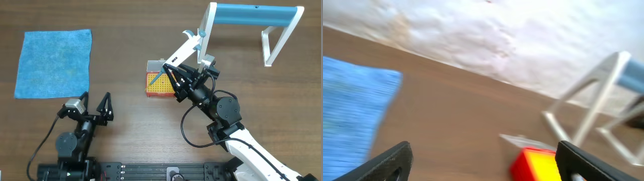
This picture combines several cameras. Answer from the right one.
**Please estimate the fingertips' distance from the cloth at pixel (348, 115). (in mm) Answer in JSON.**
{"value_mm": 278}

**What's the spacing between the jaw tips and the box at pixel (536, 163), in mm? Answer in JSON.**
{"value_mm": 218}

